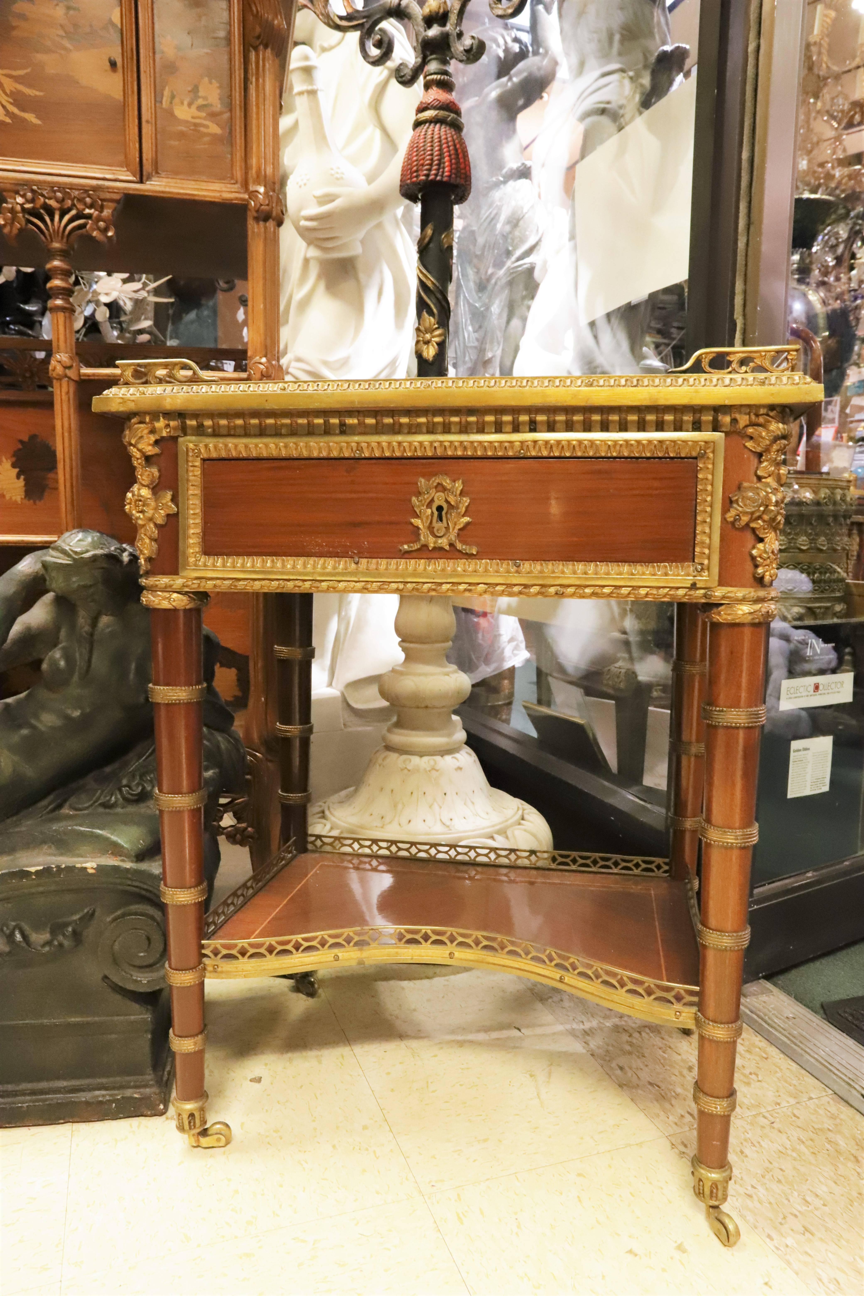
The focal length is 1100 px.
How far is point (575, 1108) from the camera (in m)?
1.110
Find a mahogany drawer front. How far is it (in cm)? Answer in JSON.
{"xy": [452, 507], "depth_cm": 93.6}
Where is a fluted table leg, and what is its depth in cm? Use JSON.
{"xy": [724, 894], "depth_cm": 94.5}
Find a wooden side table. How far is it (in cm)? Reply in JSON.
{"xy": [522, 535], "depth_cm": 93.0}
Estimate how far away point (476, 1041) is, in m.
1.233
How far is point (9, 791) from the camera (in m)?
1.158
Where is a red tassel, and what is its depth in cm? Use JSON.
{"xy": [437, 149], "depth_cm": 104.3}
